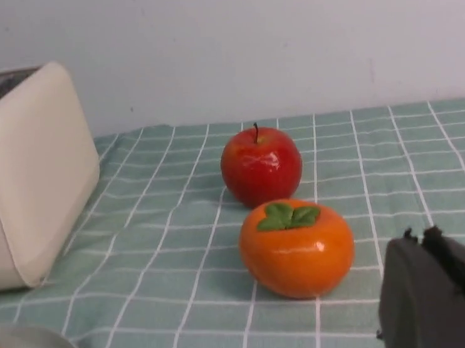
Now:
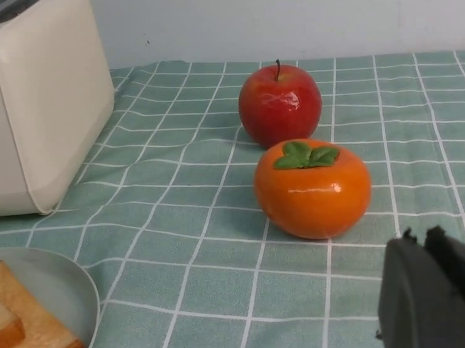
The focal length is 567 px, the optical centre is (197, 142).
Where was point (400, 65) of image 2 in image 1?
[377, 118]
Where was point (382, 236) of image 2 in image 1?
[369, 290]
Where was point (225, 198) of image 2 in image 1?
[212, 260]
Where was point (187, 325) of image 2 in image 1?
out of view
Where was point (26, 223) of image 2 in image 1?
[14, 296]
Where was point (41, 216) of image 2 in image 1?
[29, 289]
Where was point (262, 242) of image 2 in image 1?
[250, 304]
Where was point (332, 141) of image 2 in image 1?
[315, 197]
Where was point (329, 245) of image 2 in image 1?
[318, 303]
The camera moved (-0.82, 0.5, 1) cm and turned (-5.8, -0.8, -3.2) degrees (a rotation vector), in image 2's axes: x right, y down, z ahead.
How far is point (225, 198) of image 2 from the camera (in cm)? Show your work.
Same point in image 1: (212, 260)
Lens distortion: small
Corrected for the turn = (212, 260) rotated by (5.8, 0.8, 3.2) degrees = (215, 202)
Disparity in x = 215 - 225 = -10 px
Pixels from centre = 215 - 197 = 18 px
Depth = (focal length · move right - pixels from centre · move ahead) / disparity = (567 · (-0.82) - 18 · 1) / (-10) = (-464.94 - 18) / (-10) = -482.94 / (-10) = 48.3 cm
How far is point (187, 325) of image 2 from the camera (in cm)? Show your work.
Same point in image 1: out of view, so can't triangulate
Depth by eye ≈ 36.2 cm
